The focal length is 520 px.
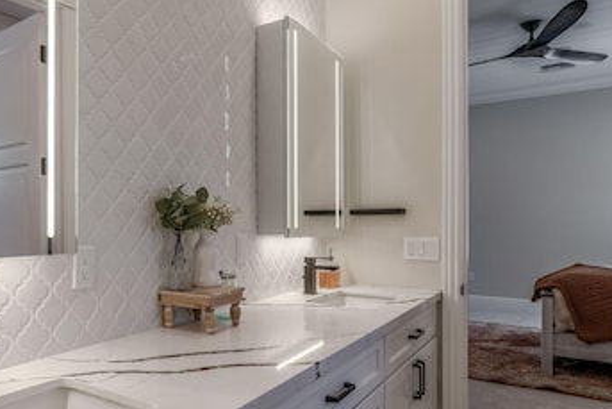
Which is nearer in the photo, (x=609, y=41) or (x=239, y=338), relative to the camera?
(x=239, y=338)

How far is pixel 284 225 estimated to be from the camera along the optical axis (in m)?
2.15

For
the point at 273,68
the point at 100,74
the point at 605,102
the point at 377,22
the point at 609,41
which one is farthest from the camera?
the point at 605,102

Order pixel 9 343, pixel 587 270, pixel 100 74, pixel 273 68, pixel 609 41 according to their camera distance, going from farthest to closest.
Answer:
1. pixel 609 41
2. pixel 587 270
3. pixel 273 68
4. pixel 100 74
5. pixel 9 343

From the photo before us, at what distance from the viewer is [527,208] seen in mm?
7159

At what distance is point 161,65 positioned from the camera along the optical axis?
5.26 ft

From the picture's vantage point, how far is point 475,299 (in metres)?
7.31

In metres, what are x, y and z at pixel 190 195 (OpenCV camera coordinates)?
(-0.39, -0.03, 1.70)

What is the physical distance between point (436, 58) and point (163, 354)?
197 cm

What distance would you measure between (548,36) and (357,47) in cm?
232

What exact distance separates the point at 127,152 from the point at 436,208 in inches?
62.5

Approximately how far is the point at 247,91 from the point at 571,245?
5875mm

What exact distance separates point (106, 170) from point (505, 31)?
4558 mm

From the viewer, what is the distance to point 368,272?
2711 millimetres

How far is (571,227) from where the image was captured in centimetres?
694

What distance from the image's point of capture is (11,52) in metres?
1.11

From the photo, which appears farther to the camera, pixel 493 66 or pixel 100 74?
pixel 493 66

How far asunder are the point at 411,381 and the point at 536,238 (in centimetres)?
559

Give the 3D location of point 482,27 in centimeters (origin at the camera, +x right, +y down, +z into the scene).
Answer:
(144, -150, 494)

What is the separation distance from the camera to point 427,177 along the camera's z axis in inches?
103

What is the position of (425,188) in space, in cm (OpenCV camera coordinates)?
(53, -7, 261)

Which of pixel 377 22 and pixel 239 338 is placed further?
pixel 377 22

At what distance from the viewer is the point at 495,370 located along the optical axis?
14.2 ft
